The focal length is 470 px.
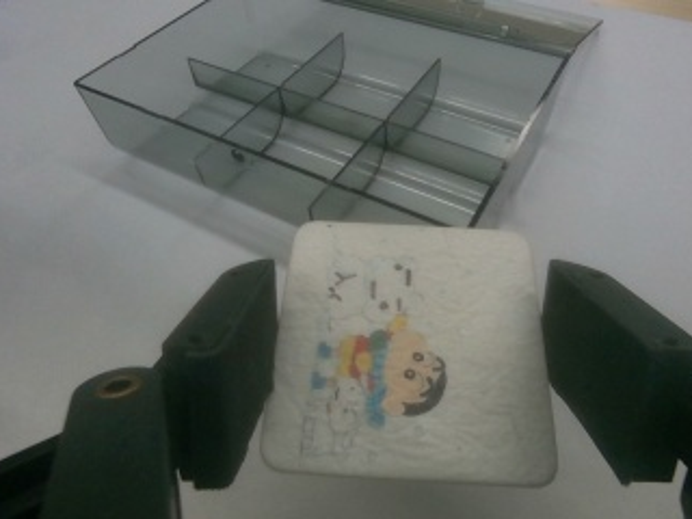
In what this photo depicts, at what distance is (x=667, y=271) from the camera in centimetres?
18.5

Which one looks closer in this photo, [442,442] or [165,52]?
[442,442]

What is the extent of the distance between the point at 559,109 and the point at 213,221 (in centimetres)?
19.3

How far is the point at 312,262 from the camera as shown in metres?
0.095

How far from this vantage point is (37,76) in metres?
0.298

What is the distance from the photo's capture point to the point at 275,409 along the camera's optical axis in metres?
0.082

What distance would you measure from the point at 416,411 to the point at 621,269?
14.9cm

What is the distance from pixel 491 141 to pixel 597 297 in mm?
175

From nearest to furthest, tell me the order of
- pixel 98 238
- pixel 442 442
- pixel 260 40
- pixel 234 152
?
pixel 442 442, pixel 234 152, pixel 98 238, pixel 260 40

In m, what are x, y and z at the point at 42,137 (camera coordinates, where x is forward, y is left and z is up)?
(0.261, 0.164, 0.066)

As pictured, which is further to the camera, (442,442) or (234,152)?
(234,152)

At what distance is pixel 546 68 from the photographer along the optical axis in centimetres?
22.6

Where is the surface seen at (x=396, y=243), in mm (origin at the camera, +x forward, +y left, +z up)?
(96, -11, 3)

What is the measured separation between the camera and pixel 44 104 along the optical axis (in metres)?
0.280

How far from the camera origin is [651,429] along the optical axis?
6.3 cm

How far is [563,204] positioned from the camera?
0.688 ft

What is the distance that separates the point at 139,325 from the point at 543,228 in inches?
6.76
